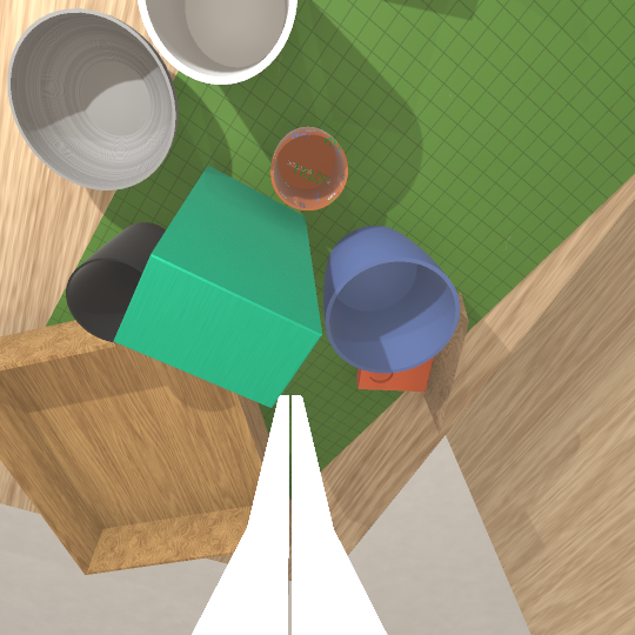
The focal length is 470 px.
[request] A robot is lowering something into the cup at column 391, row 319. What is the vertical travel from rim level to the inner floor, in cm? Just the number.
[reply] 8
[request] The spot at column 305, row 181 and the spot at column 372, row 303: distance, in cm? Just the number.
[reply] 12
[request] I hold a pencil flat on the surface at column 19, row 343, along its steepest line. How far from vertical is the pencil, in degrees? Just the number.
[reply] 0
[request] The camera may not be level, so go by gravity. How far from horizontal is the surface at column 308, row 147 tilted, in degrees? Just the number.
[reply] 0
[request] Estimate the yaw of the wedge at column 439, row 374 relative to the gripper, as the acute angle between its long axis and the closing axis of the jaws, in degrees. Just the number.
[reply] 88
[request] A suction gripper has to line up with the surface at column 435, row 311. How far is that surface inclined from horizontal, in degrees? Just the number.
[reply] 86
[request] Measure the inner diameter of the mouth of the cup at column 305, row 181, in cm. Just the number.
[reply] 5
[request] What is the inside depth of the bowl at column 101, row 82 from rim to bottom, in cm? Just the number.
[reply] 5
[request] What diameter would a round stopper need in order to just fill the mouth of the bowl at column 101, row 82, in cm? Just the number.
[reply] 10
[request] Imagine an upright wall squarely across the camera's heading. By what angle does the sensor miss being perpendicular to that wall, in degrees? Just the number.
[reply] 30
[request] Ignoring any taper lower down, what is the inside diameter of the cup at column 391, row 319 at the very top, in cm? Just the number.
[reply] 8
